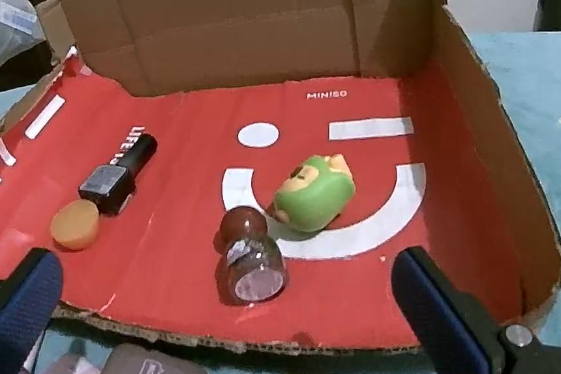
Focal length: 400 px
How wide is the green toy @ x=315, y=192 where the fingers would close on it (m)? That'd be about 0.048 m.
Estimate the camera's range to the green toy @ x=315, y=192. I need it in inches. That's 8.1 in.
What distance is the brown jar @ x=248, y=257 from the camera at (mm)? About 187 mm.
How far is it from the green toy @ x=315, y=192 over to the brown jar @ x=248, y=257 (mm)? Estimated: 49 mm.
